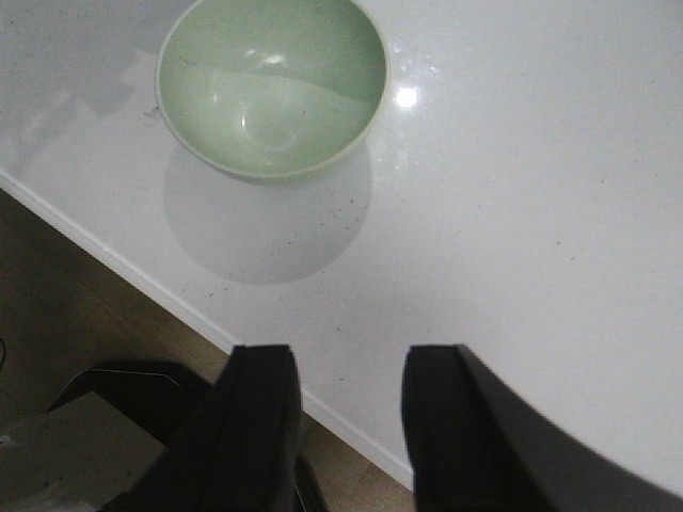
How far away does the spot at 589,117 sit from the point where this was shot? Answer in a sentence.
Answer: In this image, the depth of the spot at 589,117 is roughly 35.8 centimetres.
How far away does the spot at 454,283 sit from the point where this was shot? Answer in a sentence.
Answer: In this image, the depth of the spot at 454,283 is roughly 32.6 centimetres.
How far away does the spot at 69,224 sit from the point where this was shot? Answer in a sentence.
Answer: In this image, the depth of the spot at 69,224 is roughly 33.9 centimetres.
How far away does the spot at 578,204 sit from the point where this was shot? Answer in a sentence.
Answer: In this image, the depth of the spot at 578,204 is roughly 34.0 centimetres.
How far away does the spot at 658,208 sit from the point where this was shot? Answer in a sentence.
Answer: In this image, the depth of the spot at 658,208 is roughly 33.9 centimetres.
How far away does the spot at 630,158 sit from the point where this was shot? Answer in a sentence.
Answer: In this image, the depth of the spot at 630,158 is roughly 34.9 centimetres.
